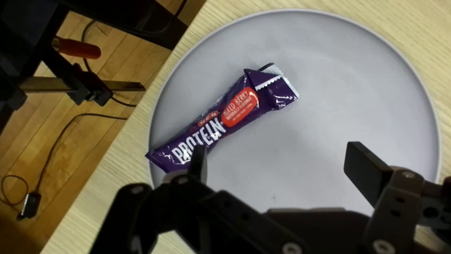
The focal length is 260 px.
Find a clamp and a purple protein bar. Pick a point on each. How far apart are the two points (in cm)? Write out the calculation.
Clamp: pixel (85, 86), depth ≈ 28.7 cm
Purple protein bar: pixel (228, 116), depth ≈ 22.5 cm
Difference in the image plane ≈ 16.3 cm
Depth difference = 28.7 - 22.5 = 6.2 cm
Straight-line distance = √(difference in the image plane² + depth difference²) = √(16.3² + 6.2²) = 17.4 cm
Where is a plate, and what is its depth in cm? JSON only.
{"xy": [335, 106], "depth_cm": 23.9}
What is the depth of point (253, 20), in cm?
24.0
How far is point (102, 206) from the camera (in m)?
0.28
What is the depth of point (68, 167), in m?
1.12
